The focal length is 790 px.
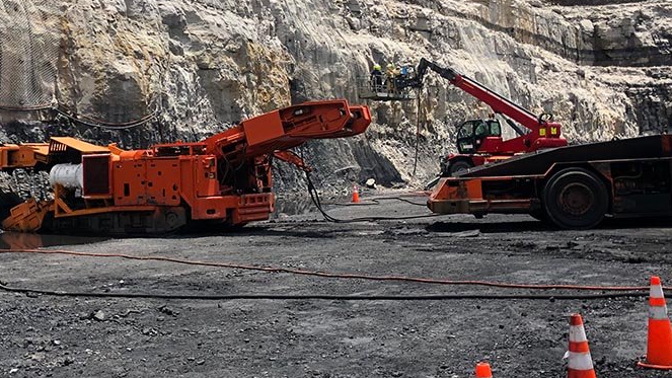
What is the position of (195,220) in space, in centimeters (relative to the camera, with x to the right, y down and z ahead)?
(-270, 60, 1498)

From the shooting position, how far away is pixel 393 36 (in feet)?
108

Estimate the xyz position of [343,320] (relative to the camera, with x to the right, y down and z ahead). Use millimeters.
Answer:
(56, 1123, 6758)

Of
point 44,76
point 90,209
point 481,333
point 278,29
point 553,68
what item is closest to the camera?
point 481,333

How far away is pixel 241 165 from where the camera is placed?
600 inches

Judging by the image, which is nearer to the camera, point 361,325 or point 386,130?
point 361,325

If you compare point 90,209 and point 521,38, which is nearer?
point 90,209

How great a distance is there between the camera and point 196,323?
22.2 ft

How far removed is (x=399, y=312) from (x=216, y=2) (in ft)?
65.1

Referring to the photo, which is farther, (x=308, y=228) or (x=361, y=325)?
(x=308, y=228)

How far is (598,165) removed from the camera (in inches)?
539

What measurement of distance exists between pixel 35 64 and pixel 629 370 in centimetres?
1719

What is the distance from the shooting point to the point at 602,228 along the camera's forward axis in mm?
13886

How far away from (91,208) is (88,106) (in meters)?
5.46

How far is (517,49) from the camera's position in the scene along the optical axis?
40611 mm

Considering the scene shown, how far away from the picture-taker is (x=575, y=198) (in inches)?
543

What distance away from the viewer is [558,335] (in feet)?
19.6

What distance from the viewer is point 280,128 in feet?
46.6

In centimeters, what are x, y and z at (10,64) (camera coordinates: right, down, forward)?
(-781, -300, 1840)

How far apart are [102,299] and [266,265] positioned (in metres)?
2.87

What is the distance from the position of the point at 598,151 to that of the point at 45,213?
1042 cm

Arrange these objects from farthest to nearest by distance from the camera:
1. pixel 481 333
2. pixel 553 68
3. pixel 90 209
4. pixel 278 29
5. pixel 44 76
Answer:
pixel 553 68, pixel 278 29, pixel 44 76, pixel 90 209, pixel 481 333

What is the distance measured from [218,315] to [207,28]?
18.2 m
